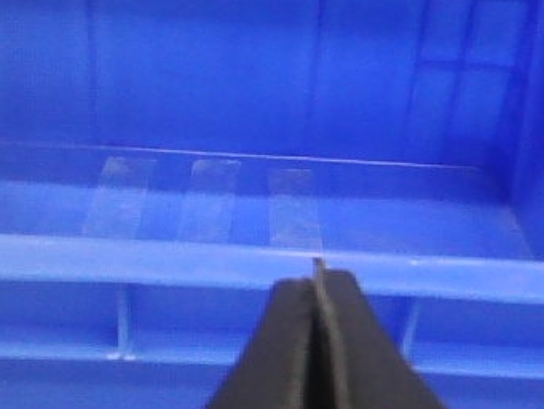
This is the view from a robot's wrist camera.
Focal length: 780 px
**Can you tell how far the spot at (378,15) is from the camera (inches)? Just the number.**
18.3

**I'm trying to tell which is farther from the camera, the spot at (216,280) or the spot at (305,96).**
spot at (305,96)

**What is the direct line distance between the spot at (450,142) and the spot at (53,125) (inches)? Just the number.**
10.2

**Camera distance of the spot at (53,125) (inches)? Just the number.**
20.0

**How much distance separates the camera from the spot at (109,248) (inches)? Just the number.**
7.3

**If I'm looking through this camera, how far away is the spot at (450,142) (inches)? Just the number.**
20.4

**Any idea how far the spot at (305,96) is from the spot at (216,280) (inches)? Just the number.**
13.0

**I need the actual distance from the spot at (109,248) to the spot at (378,15), not the on-screen one. (Unit: inches) Just the number.**
12.8

